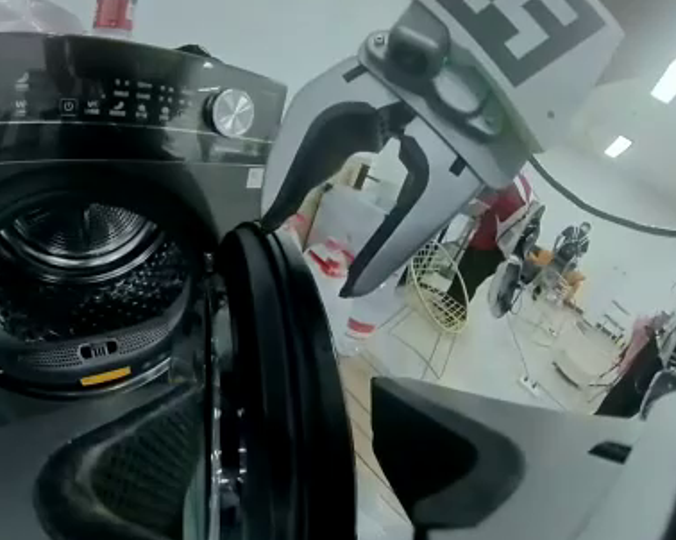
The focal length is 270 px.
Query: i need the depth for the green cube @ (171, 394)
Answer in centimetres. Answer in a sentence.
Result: I can't see the green cube here.
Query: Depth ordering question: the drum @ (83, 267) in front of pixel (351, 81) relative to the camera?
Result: No
